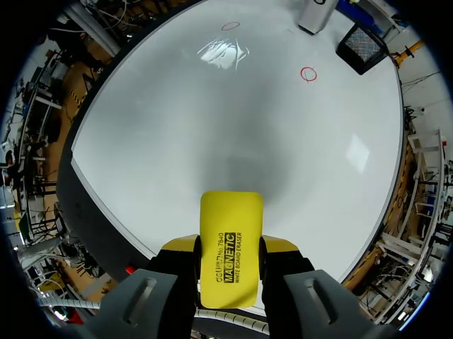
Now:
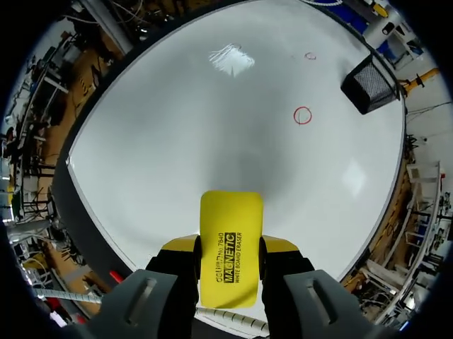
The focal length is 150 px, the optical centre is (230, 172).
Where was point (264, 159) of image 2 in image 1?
[282, 112]
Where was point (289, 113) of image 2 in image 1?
[295, 73]
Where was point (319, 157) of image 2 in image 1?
[331, 109]
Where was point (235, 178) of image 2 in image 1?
[258, 132]
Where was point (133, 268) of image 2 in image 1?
hidden
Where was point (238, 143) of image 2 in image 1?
[255, 100]
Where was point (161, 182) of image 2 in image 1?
[179, 148]
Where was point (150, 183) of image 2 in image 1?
[166, 151]
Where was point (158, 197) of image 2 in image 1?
[177, 165]
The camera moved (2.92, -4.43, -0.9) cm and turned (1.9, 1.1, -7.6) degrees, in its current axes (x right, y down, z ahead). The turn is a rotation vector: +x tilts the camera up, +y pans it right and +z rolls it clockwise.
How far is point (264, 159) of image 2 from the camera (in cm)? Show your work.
Match in image 1: (282, 112)
Lens distortion: too large to triangulate
Depth ≈ 18.0 cm
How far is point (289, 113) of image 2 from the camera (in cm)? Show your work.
Match in image 1: (295, 73)
Lens distortion: too large to triangulate
Depth ≈ 18.2 cm
